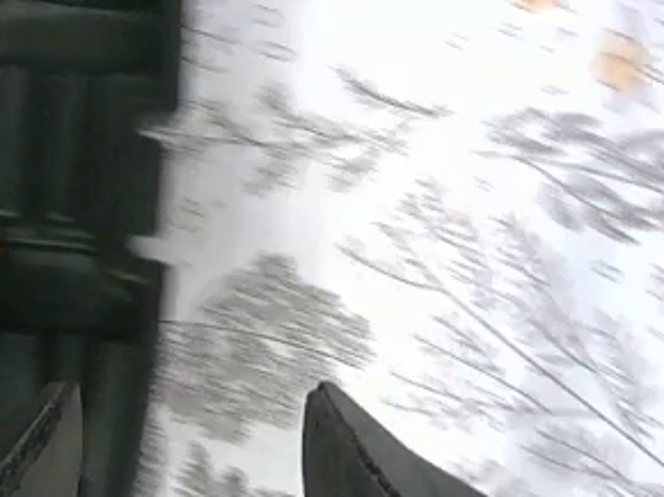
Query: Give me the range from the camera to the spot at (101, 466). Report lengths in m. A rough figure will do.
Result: About 0.24 m
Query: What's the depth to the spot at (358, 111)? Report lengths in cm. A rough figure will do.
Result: About 28 cm
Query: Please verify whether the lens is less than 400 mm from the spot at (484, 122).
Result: Yes
